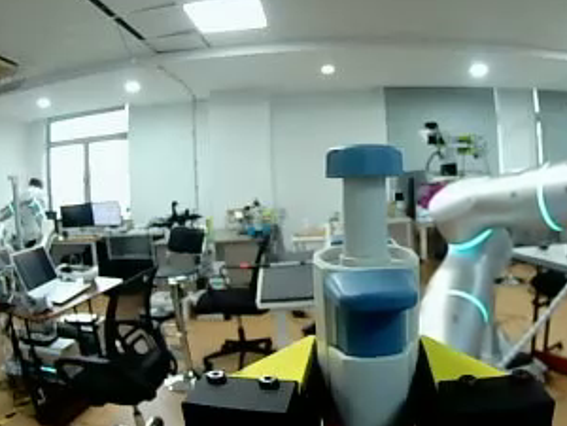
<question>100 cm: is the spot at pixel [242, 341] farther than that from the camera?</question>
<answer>Yes.</answer>
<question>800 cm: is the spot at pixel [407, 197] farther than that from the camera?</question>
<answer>No.</answer>
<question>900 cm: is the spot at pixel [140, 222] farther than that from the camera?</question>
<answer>No.</answer>
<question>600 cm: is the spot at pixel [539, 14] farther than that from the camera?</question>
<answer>No.</answer>
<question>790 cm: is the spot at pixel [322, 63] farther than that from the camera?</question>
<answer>No.</answer>
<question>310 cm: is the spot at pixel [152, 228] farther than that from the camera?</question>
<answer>Yes.</answer>
